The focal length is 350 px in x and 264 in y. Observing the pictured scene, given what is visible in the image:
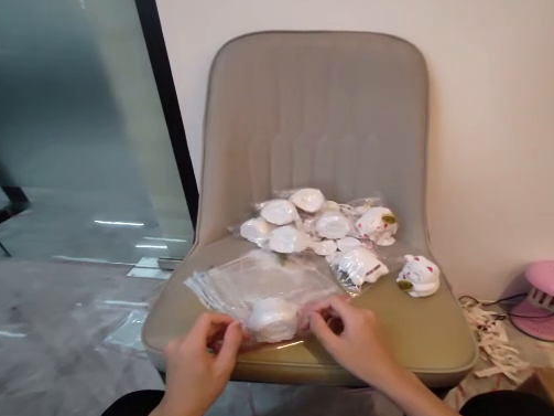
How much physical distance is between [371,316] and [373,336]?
0.031m

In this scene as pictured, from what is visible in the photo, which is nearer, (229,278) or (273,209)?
(229,278)

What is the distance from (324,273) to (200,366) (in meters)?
0.293

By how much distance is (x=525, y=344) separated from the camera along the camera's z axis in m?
0.940

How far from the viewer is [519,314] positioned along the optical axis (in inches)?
39.26

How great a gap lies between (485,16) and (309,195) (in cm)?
72.7

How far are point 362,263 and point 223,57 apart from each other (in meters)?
0.531

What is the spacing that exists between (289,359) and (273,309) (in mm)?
81

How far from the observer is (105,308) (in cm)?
113.6

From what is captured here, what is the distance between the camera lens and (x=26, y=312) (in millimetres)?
1133

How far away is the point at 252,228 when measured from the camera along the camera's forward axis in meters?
0.666

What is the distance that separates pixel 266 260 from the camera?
2.090ft

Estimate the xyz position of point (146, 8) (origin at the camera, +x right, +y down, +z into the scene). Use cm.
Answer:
(-23.1, -47.5, 63.0)

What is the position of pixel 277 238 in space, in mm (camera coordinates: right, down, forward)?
(4, 74, 621)

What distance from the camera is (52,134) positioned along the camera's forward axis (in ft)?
4.794

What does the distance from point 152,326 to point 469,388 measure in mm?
775

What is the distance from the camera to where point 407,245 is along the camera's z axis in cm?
65.0

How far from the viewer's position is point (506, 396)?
0.407m

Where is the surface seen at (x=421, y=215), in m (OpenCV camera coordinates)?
(0.275, 0.019, 0.647)
